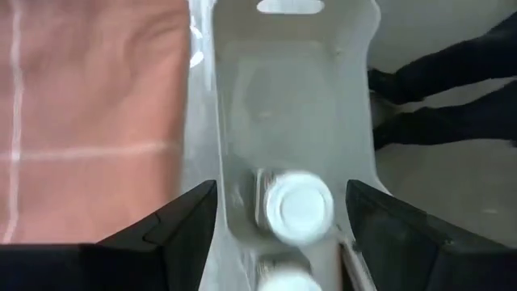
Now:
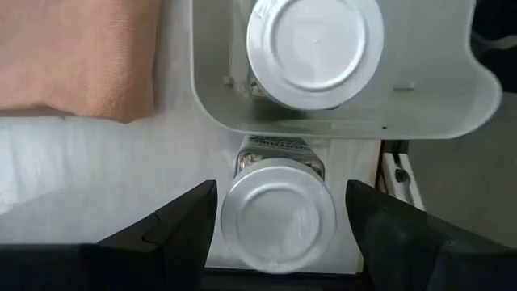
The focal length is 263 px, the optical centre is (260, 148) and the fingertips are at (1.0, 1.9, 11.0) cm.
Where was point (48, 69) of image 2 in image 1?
[95, 212]
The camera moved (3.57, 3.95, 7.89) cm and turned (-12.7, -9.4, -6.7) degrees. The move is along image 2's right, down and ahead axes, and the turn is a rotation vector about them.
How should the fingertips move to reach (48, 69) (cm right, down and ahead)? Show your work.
Same point in image 1: (95, 212)
Lens distortion: small
Corrected for the turn = (95, 212) rotated by (12.7, 9.4, 6.7) degrees = (150, 135)
Parallax in x = 150 - 48 = 102 px
Pixels from centre = 150 - 260 = -110 px
Depth = (focal length * move right - pixels from centre * move ahead) / parallax = (263 * 3.57 - (-110) * 7.89) / 102 = (938.91 - (-867.9)) / 102 = 1806.81 / 102 = 17.7 cm
Right of the camera ≈ -14.5 cm
Down from the camera ≈ -5.4 cm
From the fingertips = (right, down, depth) - fingertips = (-14.5, -5.4, 17.7) - (1.0, 1.9, 11.0) = (-15.5, -7.3, 6.7) cm
Would closing now pinch that exact spot? no
